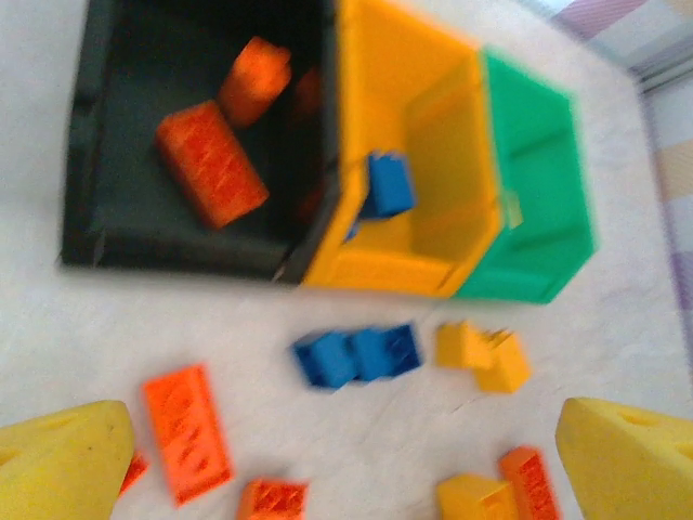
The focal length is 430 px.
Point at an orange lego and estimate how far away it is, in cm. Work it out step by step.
Pixel: (179, 398)
Opposite edges: (172, 374), (204, 492)
Apparent size = √((204 - 172)² + (492 - 374)²) = 122 px
Real size ≈ 6.3 cm
Distance = focal length × real size / apparent size = 430 × 6.3 / 122 = 22.2 cm
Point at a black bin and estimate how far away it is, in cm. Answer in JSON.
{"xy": [157, 59], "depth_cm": 25.8}
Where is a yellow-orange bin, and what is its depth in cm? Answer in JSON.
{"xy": [413, 92], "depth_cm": 34.1}
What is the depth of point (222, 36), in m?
0.28
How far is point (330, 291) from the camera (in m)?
0.29
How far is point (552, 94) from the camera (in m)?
0.35
